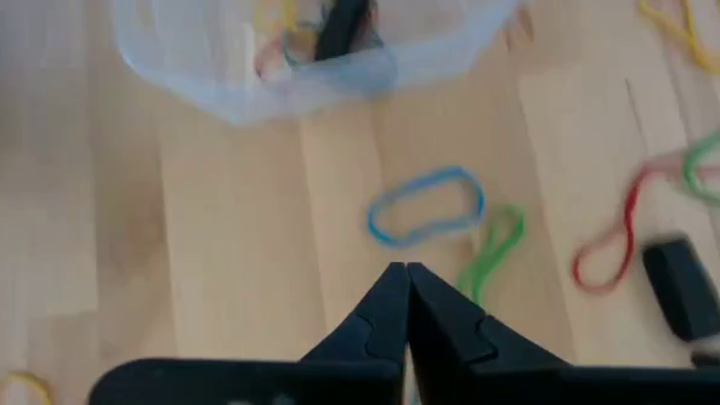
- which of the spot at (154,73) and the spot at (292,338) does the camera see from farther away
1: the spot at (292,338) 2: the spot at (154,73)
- 2
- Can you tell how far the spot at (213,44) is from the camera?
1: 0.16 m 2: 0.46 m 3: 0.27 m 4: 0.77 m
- 3
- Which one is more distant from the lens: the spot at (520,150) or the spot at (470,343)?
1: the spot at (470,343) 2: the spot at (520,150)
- 2
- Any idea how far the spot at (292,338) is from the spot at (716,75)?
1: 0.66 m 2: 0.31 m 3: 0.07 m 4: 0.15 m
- 2
